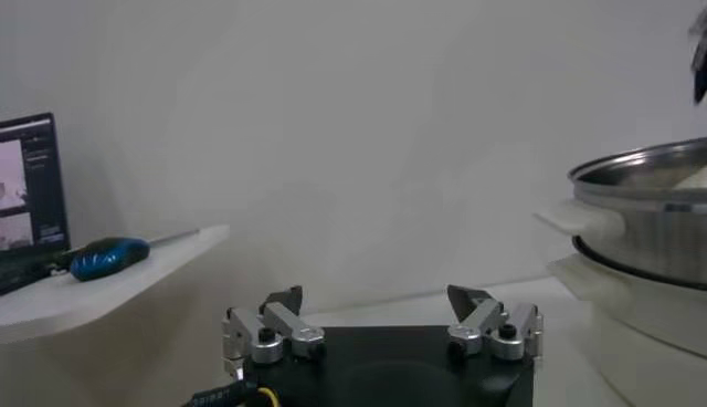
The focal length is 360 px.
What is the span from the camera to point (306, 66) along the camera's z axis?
61.6 cm

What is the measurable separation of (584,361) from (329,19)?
60.7cm

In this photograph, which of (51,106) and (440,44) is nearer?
(440,44)

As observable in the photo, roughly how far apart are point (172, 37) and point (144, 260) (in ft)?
1.327

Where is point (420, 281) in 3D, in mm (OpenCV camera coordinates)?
(116, 137, 668)

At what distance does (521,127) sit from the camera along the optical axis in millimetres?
607

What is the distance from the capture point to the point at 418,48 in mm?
598

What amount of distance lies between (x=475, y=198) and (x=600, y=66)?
28.6cm

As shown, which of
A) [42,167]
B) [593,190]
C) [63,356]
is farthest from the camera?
[63,356]

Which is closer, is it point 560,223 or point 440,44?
point 560,223

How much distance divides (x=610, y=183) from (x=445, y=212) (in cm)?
26.7

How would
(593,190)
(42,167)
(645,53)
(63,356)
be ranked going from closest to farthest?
(593,190)
(645,53)
(42,167)
(63,356)

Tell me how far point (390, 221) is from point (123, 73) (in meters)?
0.546

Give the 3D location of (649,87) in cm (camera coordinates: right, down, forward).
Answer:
(47.1, -19.1, 57.9)

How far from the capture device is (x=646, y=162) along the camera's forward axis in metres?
0.426

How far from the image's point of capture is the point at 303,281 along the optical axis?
2.240 ft

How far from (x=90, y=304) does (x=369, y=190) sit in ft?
1.426

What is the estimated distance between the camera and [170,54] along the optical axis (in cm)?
63.0

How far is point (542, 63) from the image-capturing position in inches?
23.09

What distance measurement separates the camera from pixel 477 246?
649mm

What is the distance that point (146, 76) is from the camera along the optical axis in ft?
2.098

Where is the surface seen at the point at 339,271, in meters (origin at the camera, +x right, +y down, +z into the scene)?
(-0.032, 0.120, 0.675)
